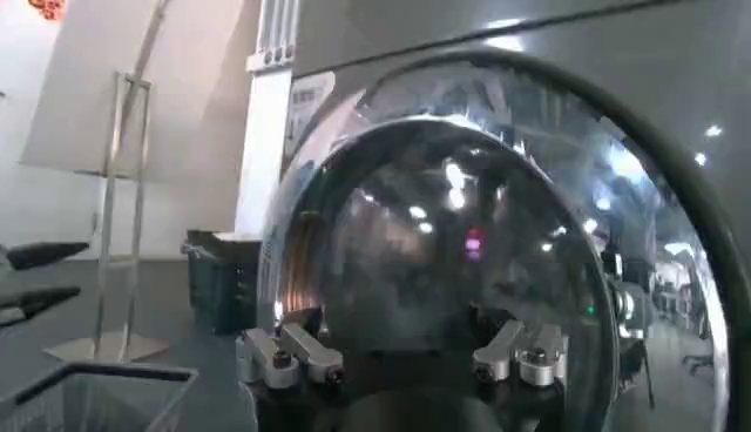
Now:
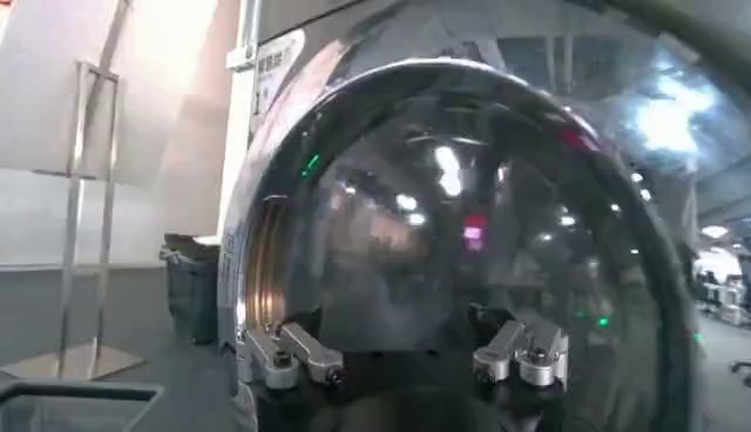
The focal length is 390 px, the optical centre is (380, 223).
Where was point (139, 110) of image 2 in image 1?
[167, 115]
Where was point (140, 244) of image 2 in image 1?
[163, 238]
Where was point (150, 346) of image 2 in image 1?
[174, 334]
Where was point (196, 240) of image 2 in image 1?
[216, 235]
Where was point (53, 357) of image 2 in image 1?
[90, 341]
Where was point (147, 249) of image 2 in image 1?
[169, 242]
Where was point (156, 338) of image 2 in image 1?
[179, 327]
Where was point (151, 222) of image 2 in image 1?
[175, 217]
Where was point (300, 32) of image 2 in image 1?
[331, 74]
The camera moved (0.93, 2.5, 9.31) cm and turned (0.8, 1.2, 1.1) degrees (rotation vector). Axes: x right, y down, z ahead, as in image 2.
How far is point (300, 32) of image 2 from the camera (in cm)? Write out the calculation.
Match in image 1: (331, 74)
Lens distortion: small
Without the rotation = (331, 74) rotated by (-0.8, -1.2, -1.1) degrees = (320, 81)
Shift in y = 81 - 32 = 49 px
Pixels from centre = 81 - 223 = -142 px
Depth = (focal length * move down - pixels from centre * move ahead) / shift = (390 * 2.5 - (-142) * 9.31) / 49 = (975 - (-1322.02)) / 49 = 2297.02 / 49 = 46.9 cm
